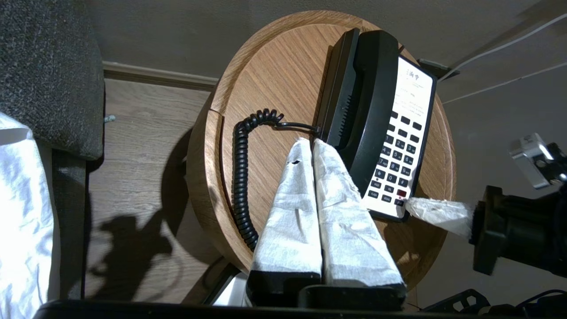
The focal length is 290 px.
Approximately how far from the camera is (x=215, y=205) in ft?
0.99

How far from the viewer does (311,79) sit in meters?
0.38

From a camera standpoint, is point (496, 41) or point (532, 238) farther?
point (496, 41)

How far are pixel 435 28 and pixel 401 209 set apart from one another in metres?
0.46

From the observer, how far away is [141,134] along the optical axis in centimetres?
81.7

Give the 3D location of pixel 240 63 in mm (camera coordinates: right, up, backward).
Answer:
(-52, 117, -339)

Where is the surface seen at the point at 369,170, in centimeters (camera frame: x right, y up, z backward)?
(8.9, -0.8, -30.9)

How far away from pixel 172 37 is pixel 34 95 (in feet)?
1.26

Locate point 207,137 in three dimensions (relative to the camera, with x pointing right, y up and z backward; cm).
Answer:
(-8.2, 2.8, -30.8)

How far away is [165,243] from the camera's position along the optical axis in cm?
82.8

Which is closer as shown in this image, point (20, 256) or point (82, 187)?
point (20, 256)

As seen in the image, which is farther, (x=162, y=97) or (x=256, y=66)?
(x=162, y=97)

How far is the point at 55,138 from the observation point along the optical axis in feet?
1.12

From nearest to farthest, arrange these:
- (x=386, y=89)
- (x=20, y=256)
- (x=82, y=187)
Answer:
(x=20, y=256) < (x=386, y=89) < (x=82, y=187)

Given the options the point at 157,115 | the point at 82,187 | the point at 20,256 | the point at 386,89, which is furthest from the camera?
the point at 157,115

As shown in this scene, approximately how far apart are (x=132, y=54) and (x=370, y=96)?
0.58 meters

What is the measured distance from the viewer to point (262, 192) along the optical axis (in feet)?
1.10

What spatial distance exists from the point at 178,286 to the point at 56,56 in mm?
704

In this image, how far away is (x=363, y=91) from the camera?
313mm

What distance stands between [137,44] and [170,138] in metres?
0.30

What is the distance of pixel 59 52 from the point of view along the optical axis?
0.33 metres

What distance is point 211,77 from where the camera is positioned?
796 millimetres

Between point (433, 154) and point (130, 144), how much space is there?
748mm
